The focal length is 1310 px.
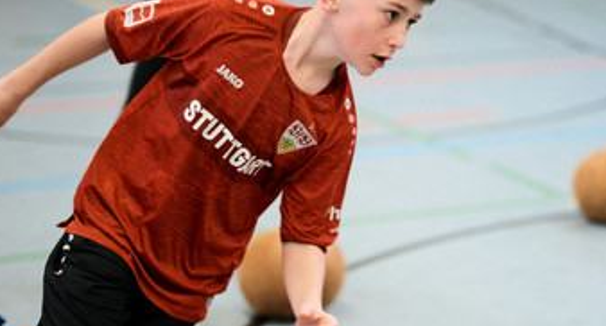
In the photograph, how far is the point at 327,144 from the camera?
3.00m

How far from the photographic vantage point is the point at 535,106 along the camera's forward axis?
339 inches

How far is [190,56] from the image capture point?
3041mm

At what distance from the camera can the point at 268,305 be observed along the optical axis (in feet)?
16.0

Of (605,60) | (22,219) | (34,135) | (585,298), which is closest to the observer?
(585,298)

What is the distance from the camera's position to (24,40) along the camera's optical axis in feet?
35.7

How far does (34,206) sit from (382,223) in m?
1.70

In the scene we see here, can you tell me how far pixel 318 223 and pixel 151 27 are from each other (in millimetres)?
588

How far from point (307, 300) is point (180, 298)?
33 cm

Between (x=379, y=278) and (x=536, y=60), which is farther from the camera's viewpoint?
(x=536, y=60)

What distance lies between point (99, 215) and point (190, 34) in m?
0.47

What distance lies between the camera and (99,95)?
30.2 ft

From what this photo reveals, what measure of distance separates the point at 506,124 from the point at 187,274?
532 centimetres

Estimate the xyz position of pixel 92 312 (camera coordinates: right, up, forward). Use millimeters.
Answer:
(-475, -338, 2977)

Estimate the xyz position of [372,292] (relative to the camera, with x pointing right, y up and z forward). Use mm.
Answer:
(274, -516, 5189)

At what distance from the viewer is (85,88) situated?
9.47 metres

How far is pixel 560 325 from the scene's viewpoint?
188 inches

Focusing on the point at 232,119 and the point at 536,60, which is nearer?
the point at 232,119

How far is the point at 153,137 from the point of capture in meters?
3.05

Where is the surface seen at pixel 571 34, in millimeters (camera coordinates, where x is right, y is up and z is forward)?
(2311, 1106, 11279)

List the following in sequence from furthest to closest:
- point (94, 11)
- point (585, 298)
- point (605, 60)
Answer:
point (94, 11), point (605, 60), point (585, 298)

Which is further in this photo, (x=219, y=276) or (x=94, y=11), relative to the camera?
(x=94, y=11)

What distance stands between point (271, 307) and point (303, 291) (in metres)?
1.92
